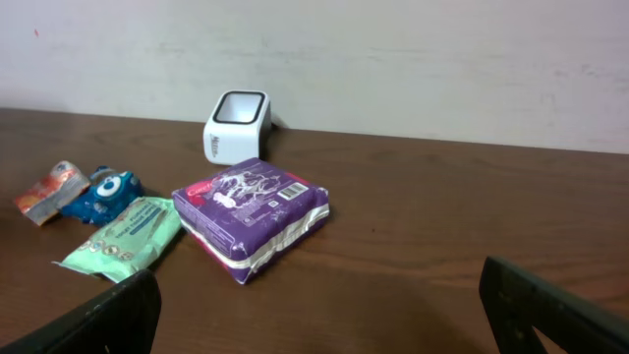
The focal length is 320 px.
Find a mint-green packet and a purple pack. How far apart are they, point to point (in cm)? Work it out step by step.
Mint-green packet: at (123, 247), depth: about 30.7 cm
Purple pack: at (252, 209), depth: about 30.9 cm
Offset across the image: about 13.0 cm
Depth offset = 30.9 - 30.7 = 0.2 cm
Straight-line distance = sqrt(offset across the image^2 + depth offset^2) = sqrt(13.0^2 + 0.2^2) = 13.0 cm
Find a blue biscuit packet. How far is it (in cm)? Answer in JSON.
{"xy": [114, 191], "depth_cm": 35.1}
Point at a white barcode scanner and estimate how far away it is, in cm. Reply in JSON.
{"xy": [237, 131], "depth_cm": 46.8}
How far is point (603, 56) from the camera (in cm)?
47.6
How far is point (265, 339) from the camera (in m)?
0.256
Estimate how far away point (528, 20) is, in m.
0.469
